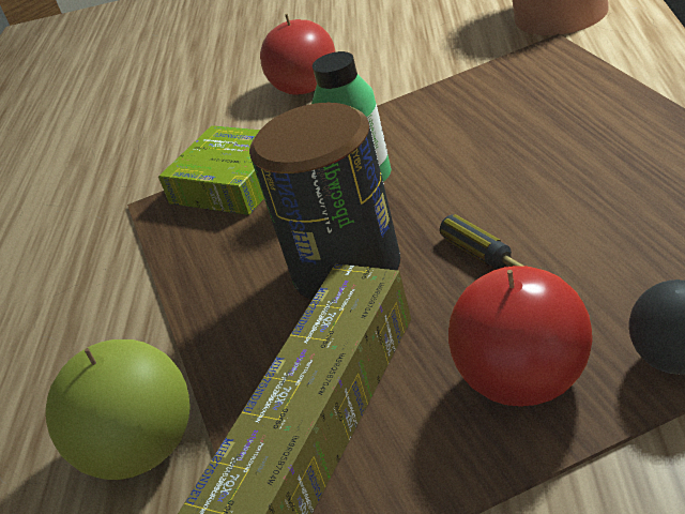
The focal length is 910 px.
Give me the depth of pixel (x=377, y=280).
Approximately 53 centimeters.
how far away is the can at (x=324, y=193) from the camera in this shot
Approximately 53 centimeters.
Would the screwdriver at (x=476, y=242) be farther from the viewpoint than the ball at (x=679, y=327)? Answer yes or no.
Yes.
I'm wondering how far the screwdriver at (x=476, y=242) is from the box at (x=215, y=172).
Approximately 22 centimeters.
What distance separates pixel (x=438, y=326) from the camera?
Approximately 55 centimeters.
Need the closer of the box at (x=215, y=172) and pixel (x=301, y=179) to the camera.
Pixel (x=301, y=179).
